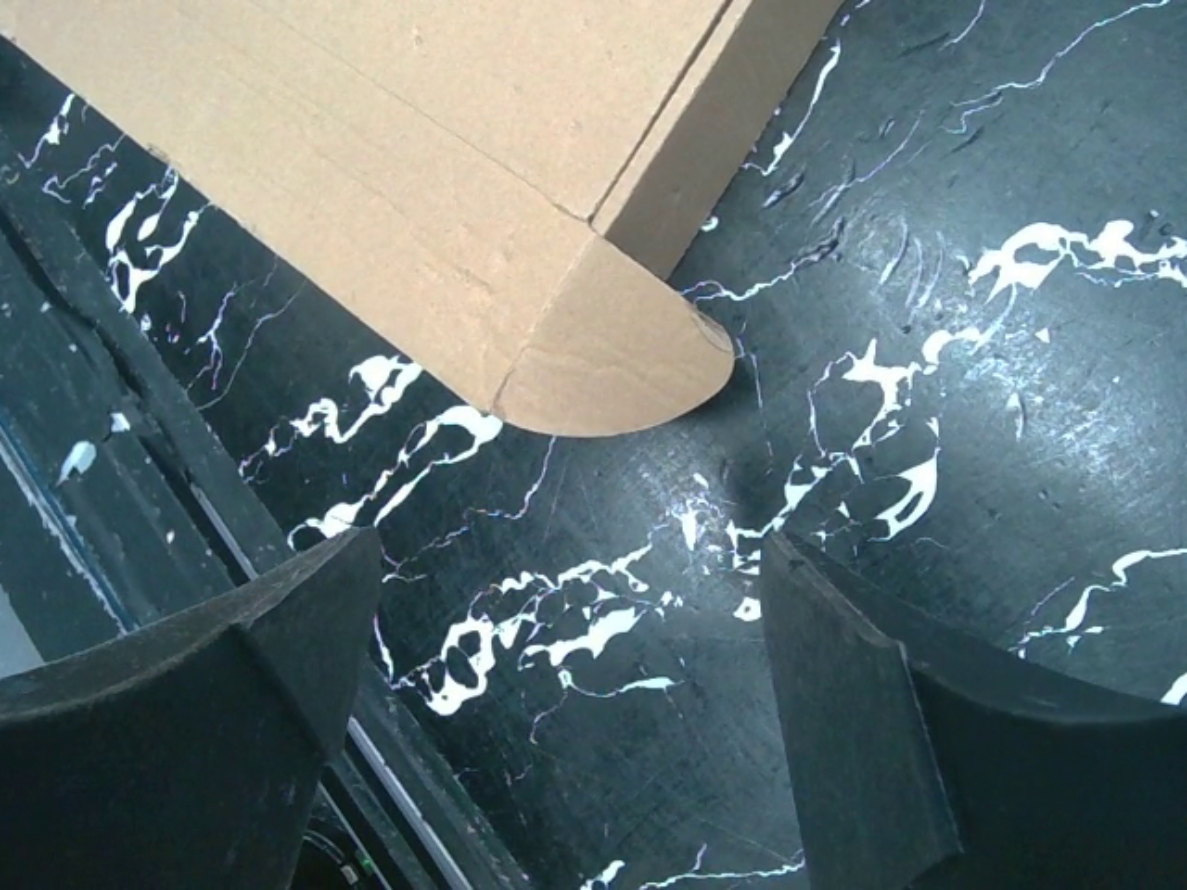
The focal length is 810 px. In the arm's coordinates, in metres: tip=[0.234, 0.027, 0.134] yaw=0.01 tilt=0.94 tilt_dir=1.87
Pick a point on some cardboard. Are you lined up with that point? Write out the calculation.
Cardboard: at (475, 152)
Going straight down, the gripper lands at: (713, 510)
Offset right in the image ~ -0.051 m
Offset up in the image ~ 0.103 m
Image right, in the arm's axes = (cos(yaw), sin(yaw)) = (cos(0.01), sin(0.01)) = (1.000, 0.010)
Image up, in the arm's axes = (-sin(yaw), cos(yaw)) = (-0.010, 1.000)
Move = offset right * image right + offset up * image up = -0.051 * (1.000, 0.010) + 0.103 * (-0.010, 1.000) = (-0.052, 0.102) m
New position = tip + move = (0.234, 0.027) + (-0.052, 0.102) = (0.182, 0.129) m
Length of the move = sqrt((-0.052)**2 + 0.102**2) = 0.114 m
Lined up (within 0.02 m)? 0.114 >= 0.02, so no
